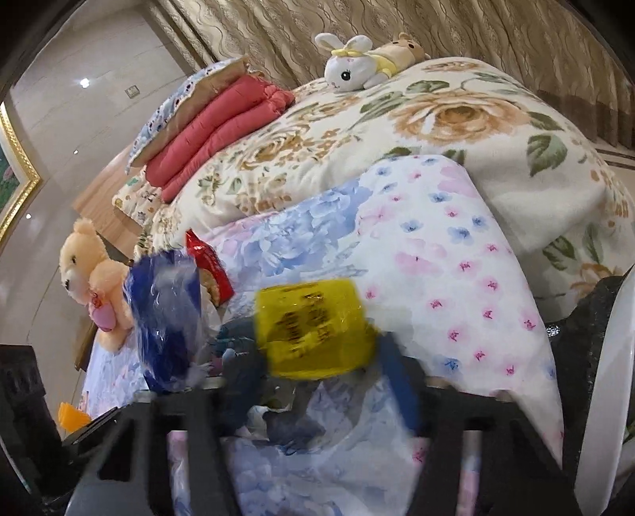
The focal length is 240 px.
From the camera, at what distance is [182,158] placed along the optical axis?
66.6 cm

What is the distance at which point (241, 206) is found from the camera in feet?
1.331

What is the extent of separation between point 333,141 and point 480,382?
36.7cm

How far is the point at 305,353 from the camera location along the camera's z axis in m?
0.101

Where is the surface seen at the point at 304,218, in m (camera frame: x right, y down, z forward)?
(-0.019, -0.056, 0.249)

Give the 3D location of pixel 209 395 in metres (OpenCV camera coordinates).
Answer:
(-0.038, 0.041, 0.068)

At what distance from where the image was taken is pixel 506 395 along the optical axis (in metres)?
0.063

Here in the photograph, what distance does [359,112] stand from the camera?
355 mm

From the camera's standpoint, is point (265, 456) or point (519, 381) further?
point (265, 456)

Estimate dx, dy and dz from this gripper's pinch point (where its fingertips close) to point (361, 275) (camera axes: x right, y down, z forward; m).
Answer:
(0.025, -0.034, 0.037)

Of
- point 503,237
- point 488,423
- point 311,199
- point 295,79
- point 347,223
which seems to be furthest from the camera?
point 295,79

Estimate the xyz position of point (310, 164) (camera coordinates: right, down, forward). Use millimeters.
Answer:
(-19, -164, 348)

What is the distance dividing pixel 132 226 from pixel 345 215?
1158 mm

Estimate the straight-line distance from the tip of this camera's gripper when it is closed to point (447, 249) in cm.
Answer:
9.6

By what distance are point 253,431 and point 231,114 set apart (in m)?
0.800

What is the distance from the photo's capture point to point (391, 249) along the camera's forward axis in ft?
0.551

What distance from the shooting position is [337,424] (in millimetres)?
110

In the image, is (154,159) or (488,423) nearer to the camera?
(488,423)

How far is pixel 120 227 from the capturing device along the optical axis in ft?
2.776

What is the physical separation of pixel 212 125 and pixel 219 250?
1.885 ft

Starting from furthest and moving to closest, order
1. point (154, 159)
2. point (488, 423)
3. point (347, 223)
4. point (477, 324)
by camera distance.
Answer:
point (154, 159) > point (347, 223) > point (477, 324) > point (488, 423)

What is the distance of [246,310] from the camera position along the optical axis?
8.03 inches

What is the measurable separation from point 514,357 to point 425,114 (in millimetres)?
284

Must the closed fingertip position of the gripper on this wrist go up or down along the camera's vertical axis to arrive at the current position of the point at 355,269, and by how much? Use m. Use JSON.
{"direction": "up", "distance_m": 0.038}

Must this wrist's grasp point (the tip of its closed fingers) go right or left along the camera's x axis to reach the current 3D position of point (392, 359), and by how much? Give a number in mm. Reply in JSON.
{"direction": "right", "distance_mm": 27}

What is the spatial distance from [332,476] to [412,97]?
1.365 ft

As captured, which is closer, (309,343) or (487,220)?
(309,343)
